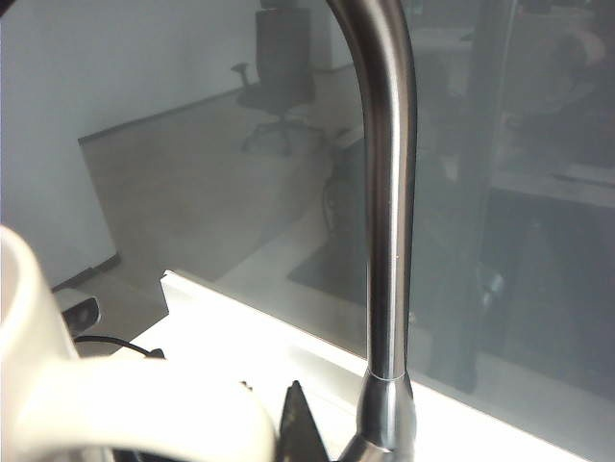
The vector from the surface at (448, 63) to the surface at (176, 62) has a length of 0.24 m.
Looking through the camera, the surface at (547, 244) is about 0.25 m away.
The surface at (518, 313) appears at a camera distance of 0.28 m.
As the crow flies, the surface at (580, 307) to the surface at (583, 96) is 0.12 m.
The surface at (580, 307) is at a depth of 0.25 m.
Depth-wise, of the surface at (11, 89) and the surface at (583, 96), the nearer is the surface at (583, 96).
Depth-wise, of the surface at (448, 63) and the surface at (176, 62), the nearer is the surface at (448, 63).
